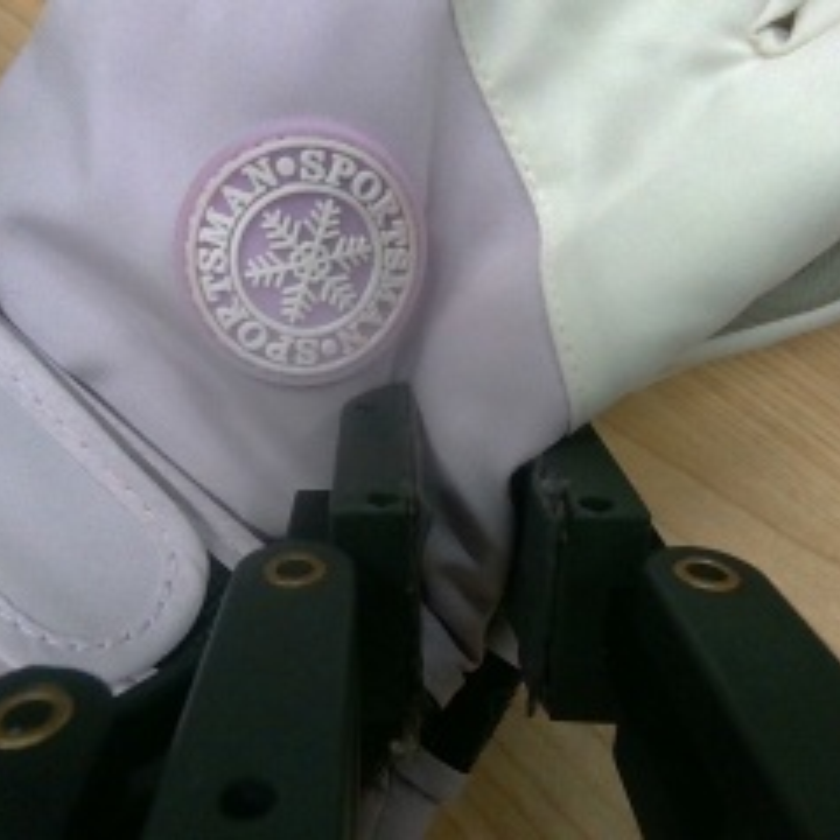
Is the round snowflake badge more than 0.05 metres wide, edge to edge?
nope
